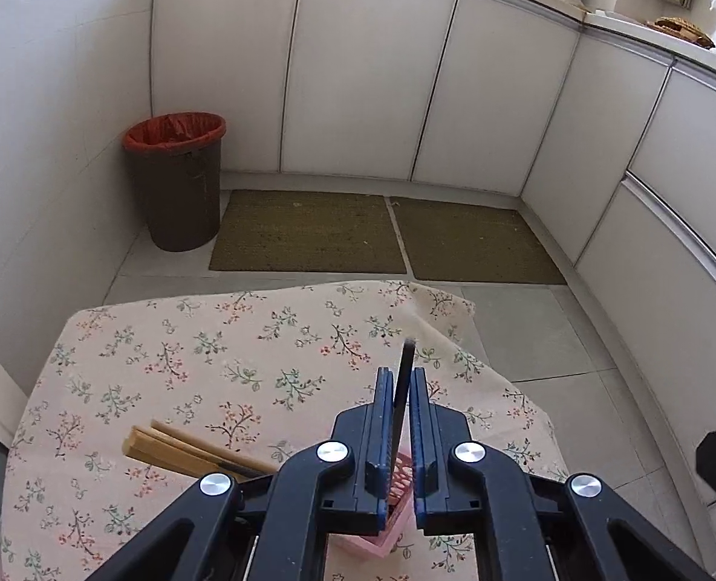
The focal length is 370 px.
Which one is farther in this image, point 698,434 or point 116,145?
point 116,145

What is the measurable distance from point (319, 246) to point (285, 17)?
0.62 m

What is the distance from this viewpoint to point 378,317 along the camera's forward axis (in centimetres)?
45.1

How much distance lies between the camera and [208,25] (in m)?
0.73

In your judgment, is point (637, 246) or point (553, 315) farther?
point (553, 315)

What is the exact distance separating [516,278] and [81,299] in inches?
43.56

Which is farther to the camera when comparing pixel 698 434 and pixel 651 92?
pixel 651 92

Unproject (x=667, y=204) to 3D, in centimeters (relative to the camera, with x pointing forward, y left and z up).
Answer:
(58.2, -65.7, 18.9)

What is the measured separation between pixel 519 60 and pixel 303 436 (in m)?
1.08

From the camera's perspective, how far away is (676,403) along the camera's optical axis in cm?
54.2

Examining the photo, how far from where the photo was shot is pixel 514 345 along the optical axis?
31.84 inches

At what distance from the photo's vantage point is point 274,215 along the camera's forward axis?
1.05 metres

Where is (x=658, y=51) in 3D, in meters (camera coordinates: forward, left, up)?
(0.512, -0.676, 0.568)

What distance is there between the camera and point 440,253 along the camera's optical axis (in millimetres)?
1024

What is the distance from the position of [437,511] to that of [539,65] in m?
1.18

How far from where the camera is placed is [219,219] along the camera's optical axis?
3.176 ft

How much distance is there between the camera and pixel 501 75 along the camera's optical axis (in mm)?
887
